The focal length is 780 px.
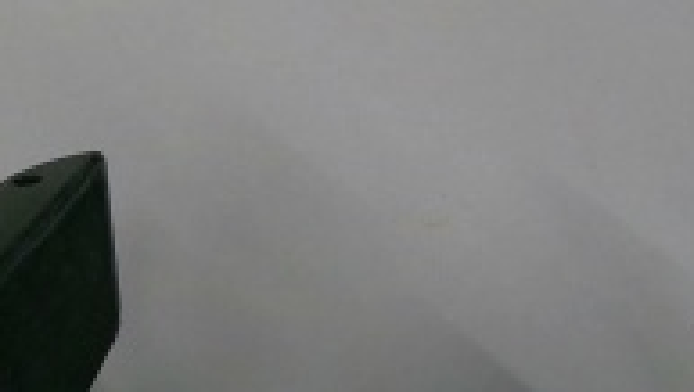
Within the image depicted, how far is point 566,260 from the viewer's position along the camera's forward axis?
0.140 metres

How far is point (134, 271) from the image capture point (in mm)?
122

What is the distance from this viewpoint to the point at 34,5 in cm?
14.2

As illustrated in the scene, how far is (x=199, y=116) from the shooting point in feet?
0.451

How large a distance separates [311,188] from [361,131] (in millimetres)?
16

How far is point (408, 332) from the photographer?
0.127 m

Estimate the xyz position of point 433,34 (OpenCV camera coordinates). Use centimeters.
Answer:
(1.8, -3.3, 15.9)

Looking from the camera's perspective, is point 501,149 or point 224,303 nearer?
point 224,303

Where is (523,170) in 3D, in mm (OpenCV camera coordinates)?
(33, -5, 147)

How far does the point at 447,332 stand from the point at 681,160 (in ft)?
0.213

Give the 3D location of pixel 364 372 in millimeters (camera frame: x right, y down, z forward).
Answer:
(3, 27, 123)

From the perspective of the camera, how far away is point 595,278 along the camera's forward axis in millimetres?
139

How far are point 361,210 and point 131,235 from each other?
3.8 cm

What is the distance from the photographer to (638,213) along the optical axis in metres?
0.148

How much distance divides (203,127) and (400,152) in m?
0.036

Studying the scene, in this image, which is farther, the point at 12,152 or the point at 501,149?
the point at 501,149

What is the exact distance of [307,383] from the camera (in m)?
0.120

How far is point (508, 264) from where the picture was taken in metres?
0.137

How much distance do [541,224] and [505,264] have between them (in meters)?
0.011

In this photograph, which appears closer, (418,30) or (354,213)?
(354,213)

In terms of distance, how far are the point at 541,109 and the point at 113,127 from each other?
0.268 ft
